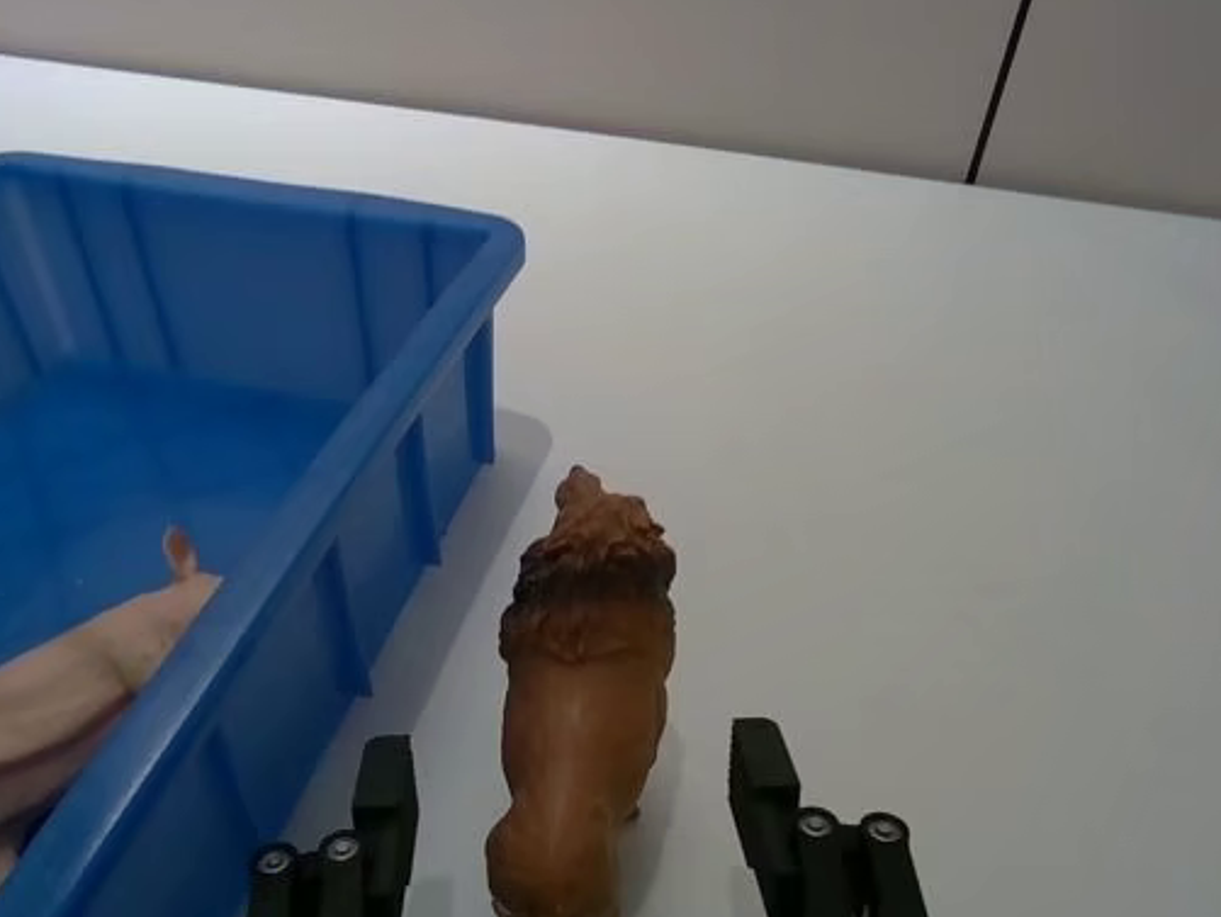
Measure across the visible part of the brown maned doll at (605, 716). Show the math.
True span: about 3.0 cm
Edges: (505, 710), (665, 720)
Span in the image = sqrt((665 - 505)^2 + (720 - 710)^2) = 160 px
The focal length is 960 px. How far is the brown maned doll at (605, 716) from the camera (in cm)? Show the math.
Depth = focal length * true span / span in the image = 960 * 3.0 / 160 = 18.0 cm
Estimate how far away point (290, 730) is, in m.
0.200
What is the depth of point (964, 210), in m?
0.436
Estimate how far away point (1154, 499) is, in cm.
30.0
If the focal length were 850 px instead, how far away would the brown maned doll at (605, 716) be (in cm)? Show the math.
Depth = focal length * true span / span in the image = 850 * 3.0 / 160 = 15.9 cm
